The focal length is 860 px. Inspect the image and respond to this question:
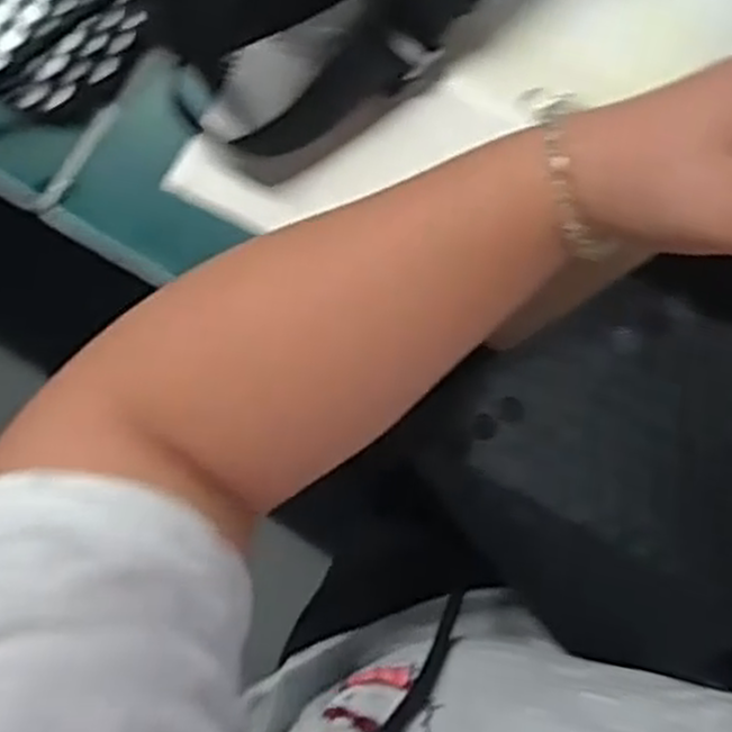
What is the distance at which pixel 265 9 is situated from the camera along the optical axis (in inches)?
14.17

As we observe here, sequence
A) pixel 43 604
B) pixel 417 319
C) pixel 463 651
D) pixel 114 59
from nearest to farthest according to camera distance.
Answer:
1. pixel 43 604
2. pixel 417 319
3. pixel 463 651
4. pixel 114 59

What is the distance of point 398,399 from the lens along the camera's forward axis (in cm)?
31.9

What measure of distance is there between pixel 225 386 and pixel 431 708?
123mm

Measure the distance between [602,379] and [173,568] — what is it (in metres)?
0.143

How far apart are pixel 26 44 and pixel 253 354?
0.182 metres

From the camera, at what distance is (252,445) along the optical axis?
310 millimetres

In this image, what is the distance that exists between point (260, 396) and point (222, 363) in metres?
0.017

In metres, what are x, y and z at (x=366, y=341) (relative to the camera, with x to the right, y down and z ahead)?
(0.002, -0.010, 0.299)

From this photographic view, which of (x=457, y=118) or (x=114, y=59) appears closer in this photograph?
(x=457, y=118)

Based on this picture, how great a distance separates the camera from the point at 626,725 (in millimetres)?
298

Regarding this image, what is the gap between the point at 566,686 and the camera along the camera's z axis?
31.5 centimetres

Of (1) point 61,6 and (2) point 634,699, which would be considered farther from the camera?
(1) point 61,6

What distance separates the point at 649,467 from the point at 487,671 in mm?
91

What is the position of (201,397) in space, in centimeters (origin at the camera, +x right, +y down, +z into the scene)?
(-4.9, 0.8, 29.8)

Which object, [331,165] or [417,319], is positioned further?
[331,165]

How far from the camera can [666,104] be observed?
0.240 metres

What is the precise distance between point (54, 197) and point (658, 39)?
0.827ft

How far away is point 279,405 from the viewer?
0.305m

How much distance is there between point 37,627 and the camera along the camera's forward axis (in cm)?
24.9

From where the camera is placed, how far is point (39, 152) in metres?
0.387

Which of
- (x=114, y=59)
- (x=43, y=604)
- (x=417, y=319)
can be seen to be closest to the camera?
(x=43, y=604)

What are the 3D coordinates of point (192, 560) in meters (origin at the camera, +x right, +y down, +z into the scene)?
(-0.047, 0.055, 0.282)
